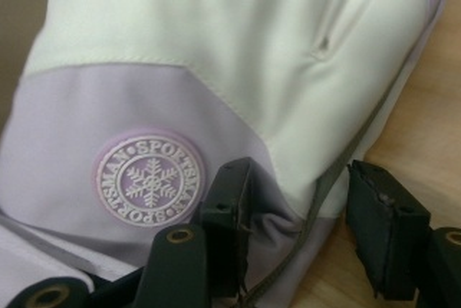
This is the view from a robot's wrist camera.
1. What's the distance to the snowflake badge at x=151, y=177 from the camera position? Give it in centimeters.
9.3
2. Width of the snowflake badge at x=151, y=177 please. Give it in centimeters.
3.2
